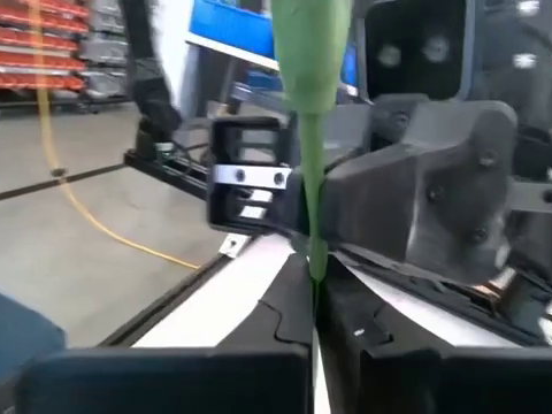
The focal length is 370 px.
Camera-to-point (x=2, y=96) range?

It's 9.1 feet away.

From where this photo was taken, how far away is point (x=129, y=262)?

5.4 feet, roughly.

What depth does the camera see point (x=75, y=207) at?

It's 6.3 feet away.

